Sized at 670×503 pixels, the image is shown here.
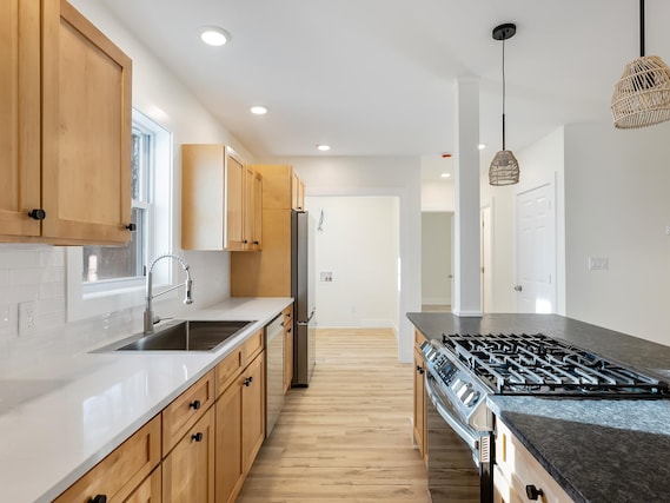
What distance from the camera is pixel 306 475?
2.13 meters

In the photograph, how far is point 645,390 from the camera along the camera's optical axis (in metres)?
1.05

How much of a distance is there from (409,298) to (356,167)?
1.75 meters

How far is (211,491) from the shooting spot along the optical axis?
4.83 ft

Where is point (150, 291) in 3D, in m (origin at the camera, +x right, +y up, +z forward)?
(-1.01, -0.22, 1.94)

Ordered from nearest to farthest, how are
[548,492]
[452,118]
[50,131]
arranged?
1. [548,492]
2. [50,131]
3. [452,118]

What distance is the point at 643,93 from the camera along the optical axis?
128 cm

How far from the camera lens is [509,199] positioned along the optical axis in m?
4.69

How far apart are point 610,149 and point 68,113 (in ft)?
13.8

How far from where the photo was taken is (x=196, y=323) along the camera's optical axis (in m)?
2.32

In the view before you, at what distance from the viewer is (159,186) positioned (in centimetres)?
236

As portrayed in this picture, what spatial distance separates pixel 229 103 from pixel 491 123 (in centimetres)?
241

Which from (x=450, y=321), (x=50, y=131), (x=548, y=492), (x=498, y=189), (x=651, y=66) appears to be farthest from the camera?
(x=498, y=189)

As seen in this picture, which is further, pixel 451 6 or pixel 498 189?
pixel 498 189

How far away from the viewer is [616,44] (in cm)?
208

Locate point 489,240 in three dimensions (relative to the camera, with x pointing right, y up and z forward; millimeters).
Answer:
(2357, 164, 5407)

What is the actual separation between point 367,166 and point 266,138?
4.36 feet

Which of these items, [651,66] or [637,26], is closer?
[651,66]

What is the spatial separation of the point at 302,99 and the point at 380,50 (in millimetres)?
887

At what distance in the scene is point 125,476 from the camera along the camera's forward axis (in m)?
0.92

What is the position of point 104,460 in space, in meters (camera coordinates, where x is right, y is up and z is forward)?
(-0.54, -0.49, 0.83)

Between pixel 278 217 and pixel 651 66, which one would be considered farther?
pixel 278 217

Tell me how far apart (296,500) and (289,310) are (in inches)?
63.1
